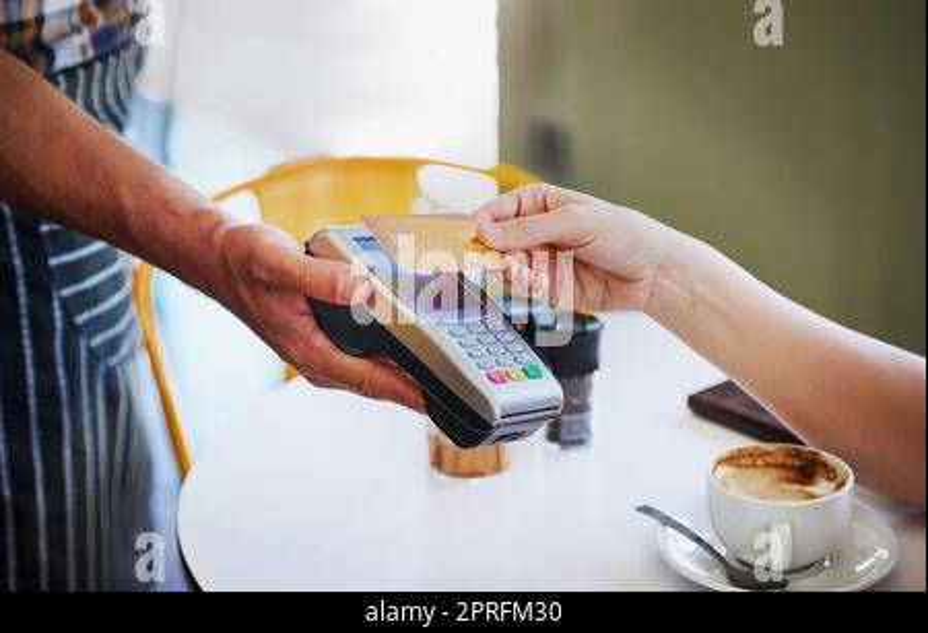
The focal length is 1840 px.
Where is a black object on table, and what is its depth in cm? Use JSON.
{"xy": [741, 413], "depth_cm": 121.3}
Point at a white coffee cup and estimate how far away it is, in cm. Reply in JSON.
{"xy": [780, 518], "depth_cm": 106.0}
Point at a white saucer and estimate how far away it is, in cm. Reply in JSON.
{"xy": [836, 576], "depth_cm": 108.9}
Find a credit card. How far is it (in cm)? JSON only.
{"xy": [434, 244], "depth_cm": 110.7}
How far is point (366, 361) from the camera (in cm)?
112.8
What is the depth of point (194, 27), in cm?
124.3
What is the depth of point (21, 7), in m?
1.239
